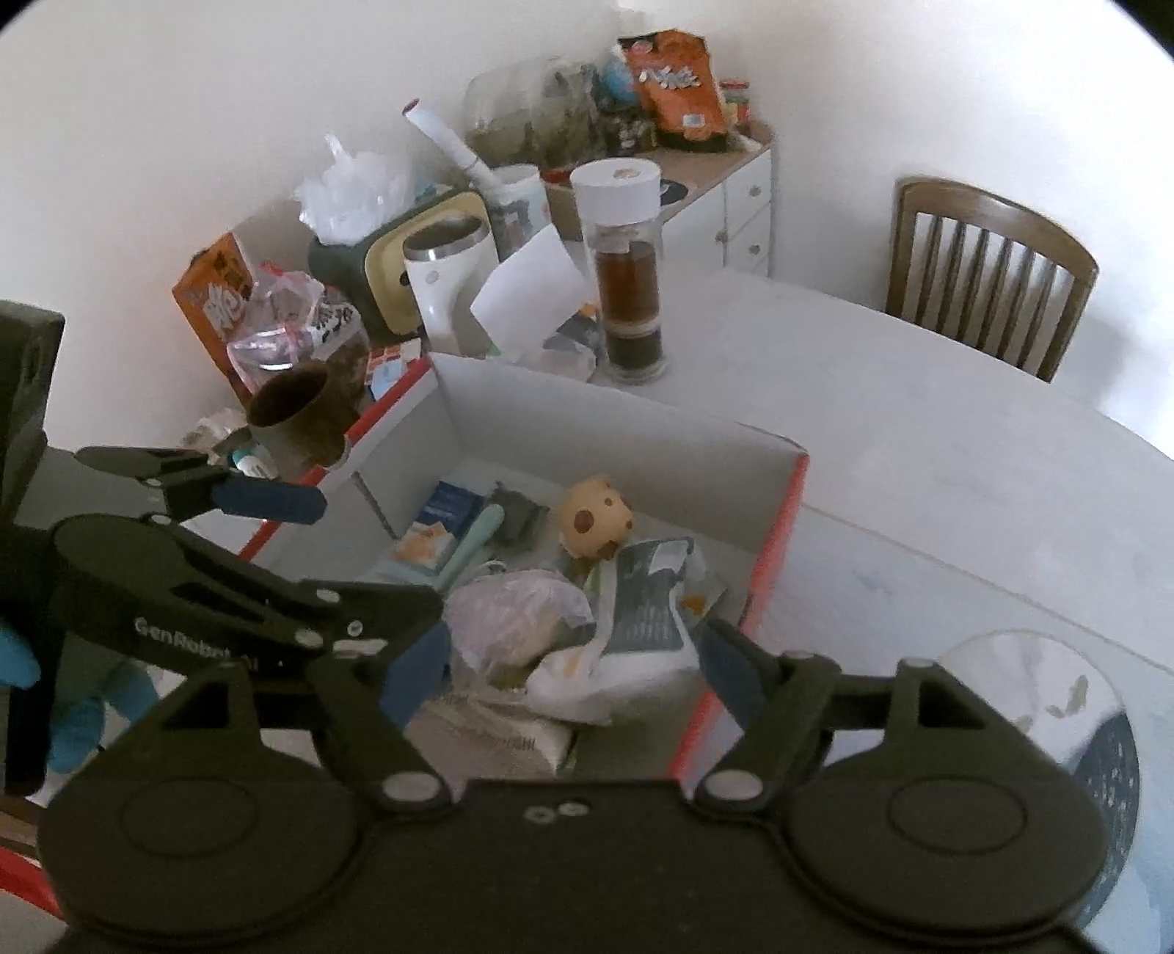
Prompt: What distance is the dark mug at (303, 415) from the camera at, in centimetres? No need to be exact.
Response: 38 centimetres

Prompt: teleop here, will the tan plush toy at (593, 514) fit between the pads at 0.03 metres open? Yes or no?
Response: No

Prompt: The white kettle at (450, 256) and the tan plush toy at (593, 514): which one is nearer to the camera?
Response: The tan plush toy

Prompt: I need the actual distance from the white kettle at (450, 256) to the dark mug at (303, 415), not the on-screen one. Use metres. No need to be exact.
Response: 0.20 metres

